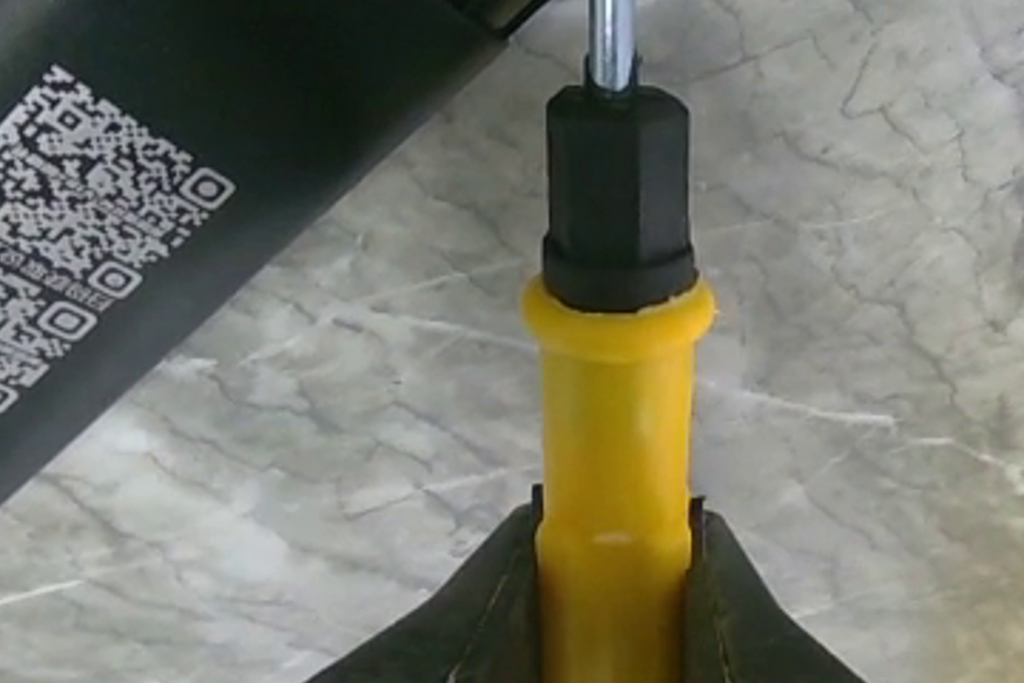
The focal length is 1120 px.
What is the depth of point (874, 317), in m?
0.166
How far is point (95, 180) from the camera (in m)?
0.102
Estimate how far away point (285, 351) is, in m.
0.144
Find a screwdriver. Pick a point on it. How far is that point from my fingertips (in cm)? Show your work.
Where the fingertips would meet: pixel (615, 537), depth ≈ 14.9 cm
Screwdriver: pixel (618, 305), depth ≈ 10.7 cm
Forward = object depth - fingertip depth = 10.7 - 14.9 = -4.2 cm
Right of the fingertips ≈ 0.2 cm
Down from the fingertips ≈ -2.7 cm
Straight-line distance = √(forward² + right² + down²) = √((-4.2)² + 0.2² + (-2.7)²) = 5.0 cm
